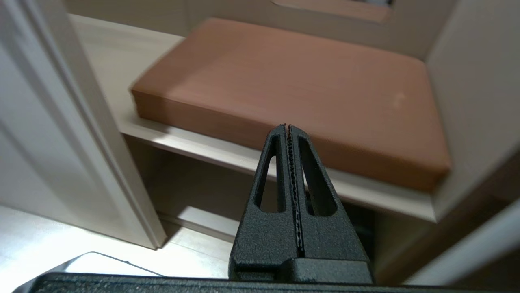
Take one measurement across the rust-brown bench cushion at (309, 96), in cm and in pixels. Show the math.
True size ≈ 64.3 cm
Endpoints: (161, 58), (442, 131)
Size in pixels = √((442 − 161)² + (131 − 58)²) = 290 px
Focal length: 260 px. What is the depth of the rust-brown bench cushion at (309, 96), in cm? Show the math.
Depth = focal length × true size ÷ size in pixels = 260 × 64.3 ÷ 290 = 57.6 cm
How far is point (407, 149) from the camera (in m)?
0.48
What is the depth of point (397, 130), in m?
0.51
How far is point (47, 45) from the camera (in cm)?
34.7
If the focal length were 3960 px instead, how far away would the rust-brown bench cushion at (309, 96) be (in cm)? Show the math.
Depth = focal length × true size ÷ size in pixels = 3960 × 64.3 ÷ 290 = 878.0 cm
